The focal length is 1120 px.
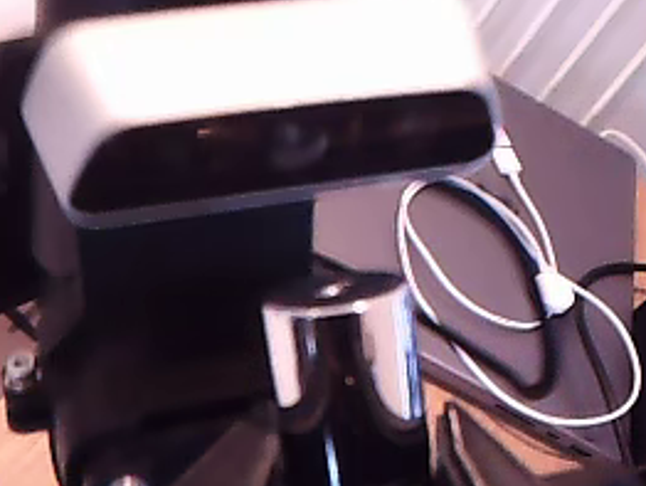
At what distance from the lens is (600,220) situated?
0.852 m

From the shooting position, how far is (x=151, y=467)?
19.2cm

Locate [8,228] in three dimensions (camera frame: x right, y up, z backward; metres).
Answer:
(-0.071, 0.003, -0.253)

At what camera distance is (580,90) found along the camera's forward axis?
40.11 inches

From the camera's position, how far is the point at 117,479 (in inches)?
7.61

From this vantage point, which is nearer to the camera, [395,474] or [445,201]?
[395,474]

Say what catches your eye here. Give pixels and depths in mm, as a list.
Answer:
- laser pointer (353, 420): 112 mm

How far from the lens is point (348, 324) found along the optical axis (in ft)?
0.361

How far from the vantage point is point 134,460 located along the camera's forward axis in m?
0.194

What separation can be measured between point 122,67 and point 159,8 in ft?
0.063

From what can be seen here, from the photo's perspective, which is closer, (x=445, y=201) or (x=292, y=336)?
(x=292, y=336)

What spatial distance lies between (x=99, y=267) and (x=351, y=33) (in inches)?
3.12

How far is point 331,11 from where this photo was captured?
170 millimetres

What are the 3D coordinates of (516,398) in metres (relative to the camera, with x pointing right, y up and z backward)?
(0.114, -0.092, -0.665)

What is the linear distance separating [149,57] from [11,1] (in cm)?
11.7

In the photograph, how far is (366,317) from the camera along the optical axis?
0.362 feet

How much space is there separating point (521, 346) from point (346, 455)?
1.985ft
